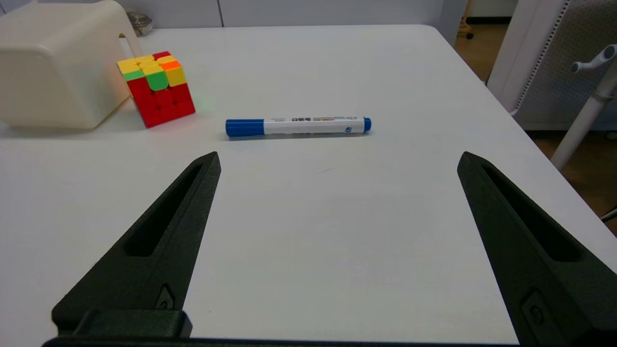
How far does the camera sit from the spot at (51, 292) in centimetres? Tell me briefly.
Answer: The distance from the camera to the spot at (51, 292) is 25.0 cm.
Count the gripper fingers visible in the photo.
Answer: Two
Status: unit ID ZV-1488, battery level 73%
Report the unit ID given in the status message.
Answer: ZV-1488
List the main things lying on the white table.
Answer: Puzzle cube, marker, cream plastic container
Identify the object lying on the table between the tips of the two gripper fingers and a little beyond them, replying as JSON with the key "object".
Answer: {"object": "blue and white marker"}
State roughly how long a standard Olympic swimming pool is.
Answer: A standard Olympic swimming pool is 50 metres long.
